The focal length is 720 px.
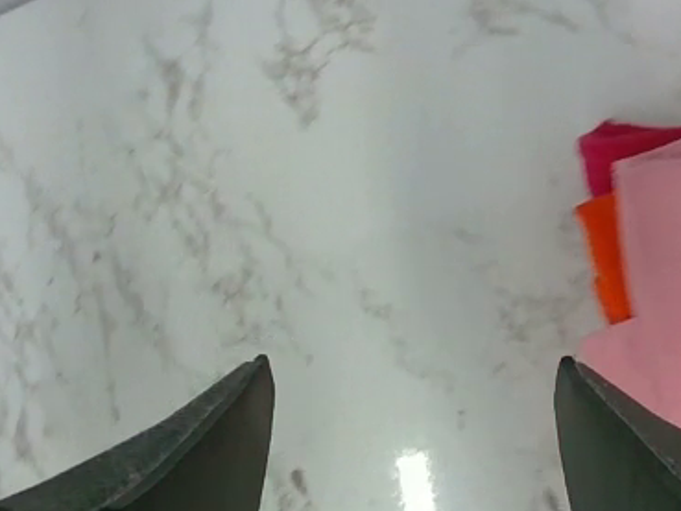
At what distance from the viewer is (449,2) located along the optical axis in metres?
0.36

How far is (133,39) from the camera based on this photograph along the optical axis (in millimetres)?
447

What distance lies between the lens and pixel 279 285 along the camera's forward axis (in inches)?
15.18

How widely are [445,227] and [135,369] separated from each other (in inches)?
7.77

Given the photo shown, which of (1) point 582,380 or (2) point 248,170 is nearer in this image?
(1) point 582,380

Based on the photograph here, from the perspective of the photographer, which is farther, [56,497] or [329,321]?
[329,321]

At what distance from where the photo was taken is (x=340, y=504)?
1.171 ft

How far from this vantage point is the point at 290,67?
0.40m

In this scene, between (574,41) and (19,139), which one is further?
(19,139)

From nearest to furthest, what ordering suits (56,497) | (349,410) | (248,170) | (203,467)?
(56,497), (203,467), (349,410), (248,170)

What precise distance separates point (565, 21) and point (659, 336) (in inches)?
6.46

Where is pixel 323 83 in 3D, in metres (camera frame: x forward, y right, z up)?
(0.387, -0.008, 0.090)

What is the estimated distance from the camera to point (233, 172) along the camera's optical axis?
0.41 metres

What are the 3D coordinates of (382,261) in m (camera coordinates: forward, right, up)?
(0.361, 0.022, -0.003)

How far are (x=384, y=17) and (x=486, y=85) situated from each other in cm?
6.8

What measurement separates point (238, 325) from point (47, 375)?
13.7 centimetres

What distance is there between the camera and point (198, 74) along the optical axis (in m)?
0.42

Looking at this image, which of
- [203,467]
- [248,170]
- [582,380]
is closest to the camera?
[203,467]

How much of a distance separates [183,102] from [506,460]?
0.27 meters

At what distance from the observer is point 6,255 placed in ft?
1.55

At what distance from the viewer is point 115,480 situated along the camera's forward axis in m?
0.09

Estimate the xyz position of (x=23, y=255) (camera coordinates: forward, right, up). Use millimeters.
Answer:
(467, -194, 0)

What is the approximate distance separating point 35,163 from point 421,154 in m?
0.25
